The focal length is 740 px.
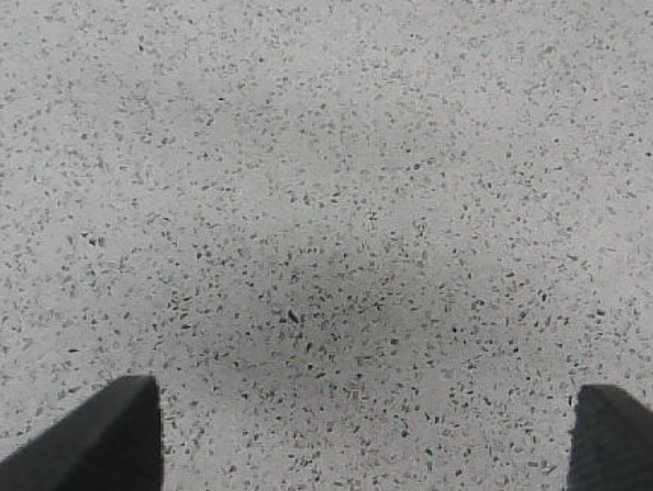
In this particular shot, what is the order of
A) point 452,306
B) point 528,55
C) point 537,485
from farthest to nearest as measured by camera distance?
1. point 528,55
2. point 452,306
3. point 537,485

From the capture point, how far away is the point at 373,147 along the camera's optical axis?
0.31m

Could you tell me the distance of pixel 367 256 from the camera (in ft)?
0.97

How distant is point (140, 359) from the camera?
0.28m

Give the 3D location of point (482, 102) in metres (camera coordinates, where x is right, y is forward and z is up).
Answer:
(0.068, 0.320, 0.062)

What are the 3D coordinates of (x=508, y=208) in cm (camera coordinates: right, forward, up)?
(7.4, 30.1, 1.5)

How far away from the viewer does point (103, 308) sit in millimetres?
291

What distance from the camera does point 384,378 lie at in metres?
0.28

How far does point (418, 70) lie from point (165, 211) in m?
0.12

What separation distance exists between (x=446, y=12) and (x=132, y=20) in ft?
0.46

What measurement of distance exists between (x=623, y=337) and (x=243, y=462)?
14.9 centimetres

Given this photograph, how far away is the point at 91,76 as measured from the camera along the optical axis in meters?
0.33

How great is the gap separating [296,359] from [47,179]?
128 millimetres

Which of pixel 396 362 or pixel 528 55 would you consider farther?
pixel 528 55

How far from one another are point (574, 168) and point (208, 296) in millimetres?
158

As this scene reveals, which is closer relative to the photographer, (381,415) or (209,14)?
(381,415)

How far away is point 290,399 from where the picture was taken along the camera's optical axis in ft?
0.90

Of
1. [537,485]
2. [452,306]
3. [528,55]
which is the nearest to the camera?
[537,485]

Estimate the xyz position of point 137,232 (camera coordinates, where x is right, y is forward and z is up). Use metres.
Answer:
(-0.075, 0.303, 0.005)

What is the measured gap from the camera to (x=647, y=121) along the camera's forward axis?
1.029 feet

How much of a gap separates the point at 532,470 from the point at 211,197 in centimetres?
16.2

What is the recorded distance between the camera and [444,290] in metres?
0.29

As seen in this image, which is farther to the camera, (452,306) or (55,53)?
(55,53)
